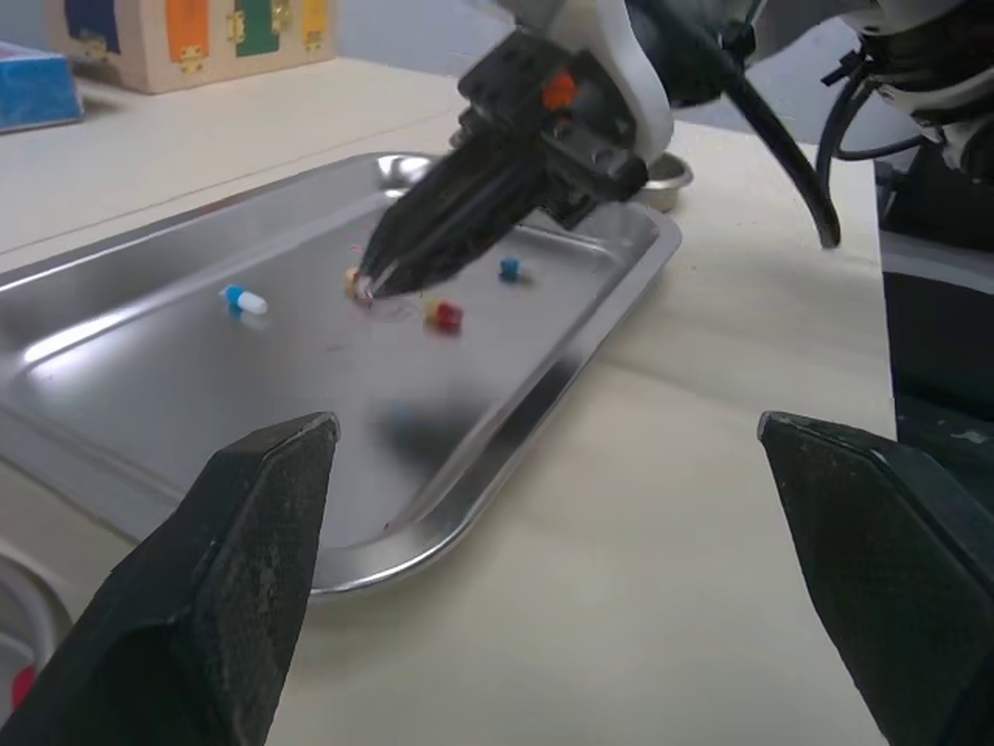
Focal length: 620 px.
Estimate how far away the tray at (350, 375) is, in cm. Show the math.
Actual size ≈ 24.4 cm
Edges: (40, 480), (658, 271)
Size in pixels = √((658 − 40)² + (480 − 271)²) = 652 px
Distance = focal length × actual size ÷ size in pixels = 620 × 24.4 ÷ 652 = 23.2 cm
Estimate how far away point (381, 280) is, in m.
0.216
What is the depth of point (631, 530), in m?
0.185
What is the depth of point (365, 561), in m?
0.141
